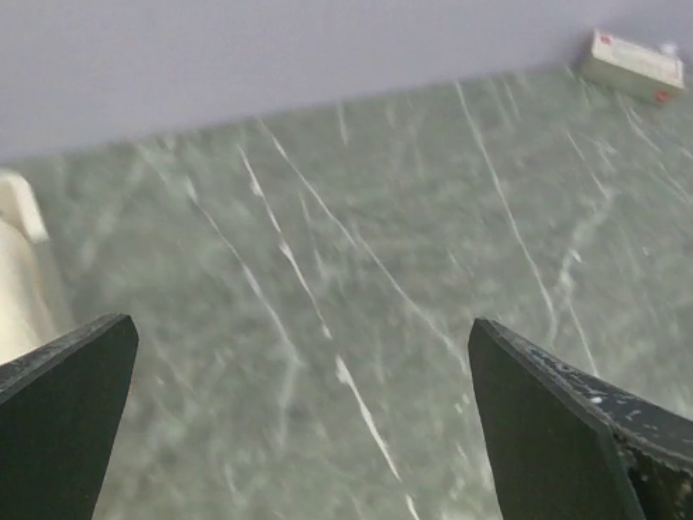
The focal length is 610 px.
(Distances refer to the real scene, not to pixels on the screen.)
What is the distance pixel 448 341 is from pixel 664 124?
1.424 ft

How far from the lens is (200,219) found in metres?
0.53

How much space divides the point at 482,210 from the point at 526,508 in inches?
19.60

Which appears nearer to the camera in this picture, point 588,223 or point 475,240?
point 475,240

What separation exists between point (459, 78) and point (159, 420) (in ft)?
1.66

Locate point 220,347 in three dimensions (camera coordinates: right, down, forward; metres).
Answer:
(-0.096, 0.066, 0.460)

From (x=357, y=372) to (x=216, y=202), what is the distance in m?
0.20

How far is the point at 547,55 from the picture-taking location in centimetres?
74.8

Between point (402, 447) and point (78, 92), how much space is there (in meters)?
0.39

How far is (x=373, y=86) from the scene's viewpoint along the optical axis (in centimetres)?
65.9

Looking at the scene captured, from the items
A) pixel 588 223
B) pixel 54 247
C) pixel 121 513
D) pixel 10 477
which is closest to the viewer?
pixel 10 477

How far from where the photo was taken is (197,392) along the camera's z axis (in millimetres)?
437

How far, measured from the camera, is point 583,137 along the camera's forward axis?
68.7cm

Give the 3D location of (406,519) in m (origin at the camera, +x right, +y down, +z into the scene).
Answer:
(0.040, 0.176, 0.413)

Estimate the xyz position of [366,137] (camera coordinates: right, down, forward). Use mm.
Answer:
(21, -125, 622)

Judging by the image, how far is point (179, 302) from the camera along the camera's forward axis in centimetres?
47.6

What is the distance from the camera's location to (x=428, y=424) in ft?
1.49

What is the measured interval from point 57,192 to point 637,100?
2.163 feet

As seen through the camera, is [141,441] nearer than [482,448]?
Yes

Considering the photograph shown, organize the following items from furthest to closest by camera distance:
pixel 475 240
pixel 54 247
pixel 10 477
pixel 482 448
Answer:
pixel 475 240 → pixel 54 247 → pixel 482 448 → pixel 10 477

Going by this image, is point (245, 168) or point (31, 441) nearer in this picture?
point (31, 441)

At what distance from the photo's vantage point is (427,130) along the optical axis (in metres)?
0.65

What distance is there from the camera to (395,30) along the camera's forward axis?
0.61 metres
